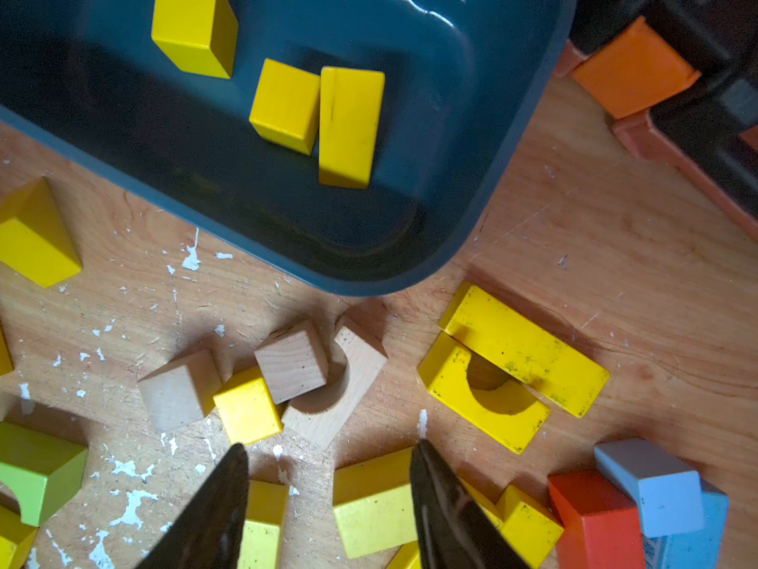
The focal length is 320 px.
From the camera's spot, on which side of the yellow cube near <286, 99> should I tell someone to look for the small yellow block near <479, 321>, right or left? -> right
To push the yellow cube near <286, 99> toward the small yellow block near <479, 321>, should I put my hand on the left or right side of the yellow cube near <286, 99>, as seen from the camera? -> left
